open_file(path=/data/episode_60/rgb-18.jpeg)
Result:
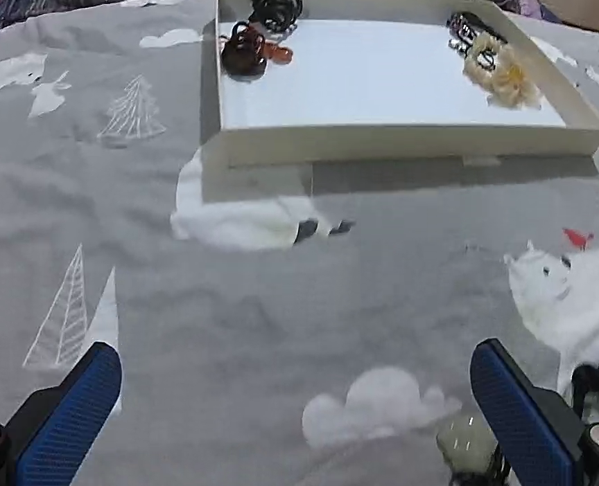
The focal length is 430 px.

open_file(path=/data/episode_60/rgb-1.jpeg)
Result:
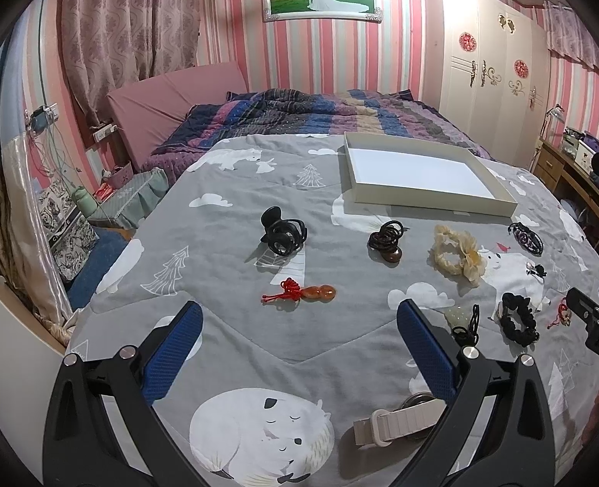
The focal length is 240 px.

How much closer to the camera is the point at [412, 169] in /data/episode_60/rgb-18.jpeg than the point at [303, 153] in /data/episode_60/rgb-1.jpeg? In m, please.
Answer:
0.192
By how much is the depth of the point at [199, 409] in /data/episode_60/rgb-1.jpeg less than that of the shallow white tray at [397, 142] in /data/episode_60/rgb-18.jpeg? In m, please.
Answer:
0.129
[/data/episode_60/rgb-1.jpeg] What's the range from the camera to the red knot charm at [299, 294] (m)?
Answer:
0.230
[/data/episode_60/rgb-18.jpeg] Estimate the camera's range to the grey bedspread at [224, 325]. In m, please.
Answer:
0.217
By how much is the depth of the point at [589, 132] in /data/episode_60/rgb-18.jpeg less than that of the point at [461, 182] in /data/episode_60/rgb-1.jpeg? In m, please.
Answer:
0.104
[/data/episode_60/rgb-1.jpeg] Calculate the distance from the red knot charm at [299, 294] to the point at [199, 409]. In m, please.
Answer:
0.147
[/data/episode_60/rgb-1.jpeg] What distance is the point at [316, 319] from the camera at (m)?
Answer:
0.218
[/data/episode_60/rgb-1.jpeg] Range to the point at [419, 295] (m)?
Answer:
0.228
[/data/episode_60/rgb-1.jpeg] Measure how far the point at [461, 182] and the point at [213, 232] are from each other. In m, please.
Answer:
0.478
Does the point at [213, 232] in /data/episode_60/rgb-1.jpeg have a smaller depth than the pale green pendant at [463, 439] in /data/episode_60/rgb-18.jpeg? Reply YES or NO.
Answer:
NO.
